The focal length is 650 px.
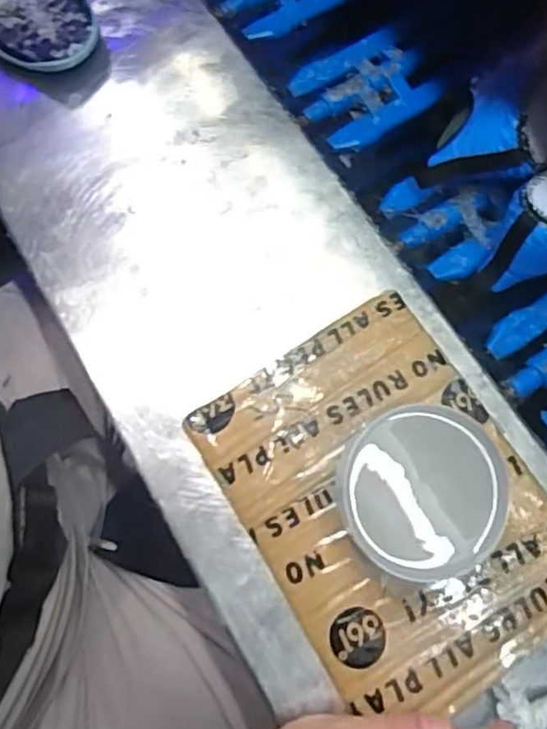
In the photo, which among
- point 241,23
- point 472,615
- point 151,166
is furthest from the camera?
point 241,23

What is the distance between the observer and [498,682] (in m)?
0.42

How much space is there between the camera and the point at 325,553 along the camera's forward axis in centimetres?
44.0

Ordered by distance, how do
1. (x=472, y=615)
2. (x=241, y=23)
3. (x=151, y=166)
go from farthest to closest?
(x=241, y=23) > (x=151, y=166) > (x=472, y=615)

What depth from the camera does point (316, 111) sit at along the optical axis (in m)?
0.55

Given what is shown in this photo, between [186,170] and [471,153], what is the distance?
0.737ft

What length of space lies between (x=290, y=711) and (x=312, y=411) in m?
0.18

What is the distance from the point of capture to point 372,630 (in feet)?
1.41

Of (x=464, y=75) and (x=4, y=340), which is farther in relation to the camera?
(x=4, y=340)

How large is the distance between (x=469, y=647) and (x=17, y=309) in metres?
0.47

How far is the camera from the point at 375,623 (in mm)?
432

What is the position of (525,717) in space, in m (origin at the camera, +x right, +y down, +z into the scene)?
(0.142, 0.192, 0.397)

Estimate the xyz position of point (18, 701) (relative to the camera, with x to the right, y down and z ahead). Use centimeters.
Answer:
(-16.0, 20.6, 45.3)

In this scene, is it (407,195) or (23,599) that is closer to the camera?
(23,599)

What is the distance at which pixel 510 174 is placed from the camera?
0.46m

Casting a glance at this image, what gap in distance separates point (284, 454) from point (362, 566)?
8.4cm

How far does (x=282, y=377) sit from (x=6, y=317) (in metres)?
0.30

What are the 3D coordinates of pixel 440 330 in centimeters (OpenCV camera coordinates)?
(12.3, -2.8, 47.3)

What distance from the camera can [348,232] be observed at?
49.0cm

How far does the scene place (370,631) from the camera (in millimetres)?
431

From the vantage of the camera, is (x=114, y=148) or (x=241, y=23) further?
(x=241, y=23)

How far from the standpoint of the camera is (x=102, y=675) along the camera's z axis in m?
0.56

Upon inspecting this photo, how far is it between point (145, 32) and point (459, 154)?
0.967 ft
